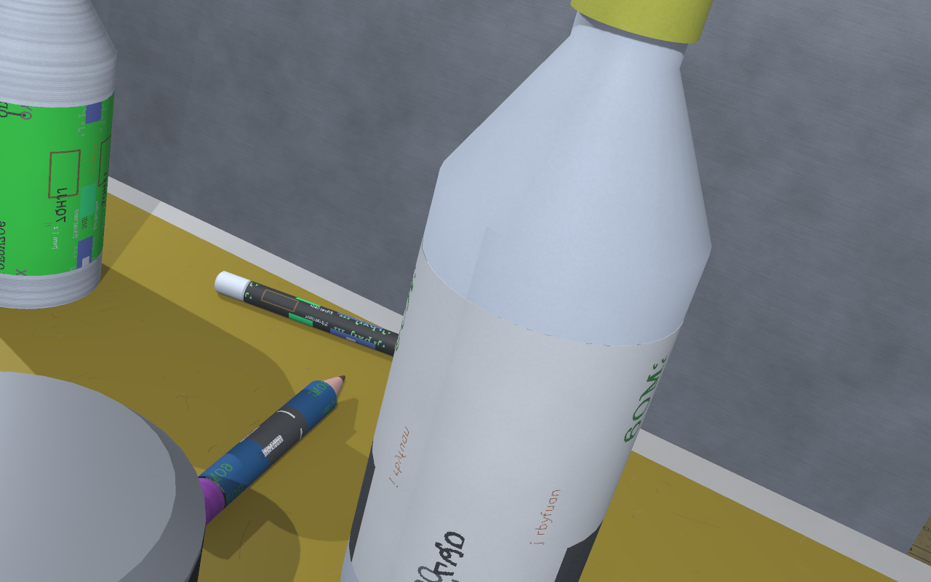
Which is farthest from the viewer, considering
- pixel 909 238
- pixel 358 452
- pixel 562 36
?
pixel 562 36

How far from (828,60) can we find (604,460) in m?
0.491

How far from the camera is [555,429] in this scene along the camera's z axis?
8.91 inches

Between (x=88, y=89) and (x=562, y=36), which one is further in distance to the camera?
(x=562, y=36)

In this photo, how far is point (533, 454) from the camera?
0.753ft

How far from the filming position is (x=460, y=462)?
0.234 metres

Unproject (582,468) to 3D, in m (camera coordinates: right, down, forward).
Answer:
(0.029, 0.044, 0.236)

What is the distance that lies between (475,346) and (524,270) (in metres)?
0.024

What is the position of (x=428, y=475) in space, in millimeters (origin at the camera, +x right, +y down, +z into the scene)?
(-9, 46, 241)

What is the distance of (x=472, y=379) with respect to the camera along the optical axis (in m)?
0.225

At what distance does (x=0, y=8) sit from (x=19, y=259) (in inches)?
3.63

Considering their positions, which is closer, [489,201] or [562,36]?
[489,201]

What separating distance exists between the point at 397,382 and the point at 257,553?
3.35 inches

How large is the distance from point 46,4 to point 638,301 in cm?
24.0

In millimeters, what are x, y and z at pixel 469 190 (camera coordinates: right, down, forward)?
(1, -23, 217)

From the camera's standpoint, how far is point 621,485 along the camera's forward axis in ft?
1.203

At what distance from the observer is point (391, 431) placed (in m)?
0.251

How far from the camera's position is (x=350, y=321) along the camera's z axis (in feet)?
1.331

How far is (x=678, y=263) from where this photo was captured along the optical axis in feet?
0.704

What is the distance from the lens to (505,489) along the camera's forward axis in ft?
0.769

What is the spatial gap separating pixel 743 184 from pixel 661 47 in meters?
0.509

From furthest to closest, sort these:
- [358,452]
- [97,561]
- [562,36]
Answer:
1. [562,36]
2. [358,452]
3. [97,561]

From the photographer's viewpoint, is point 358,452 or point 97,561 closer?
point 97,561
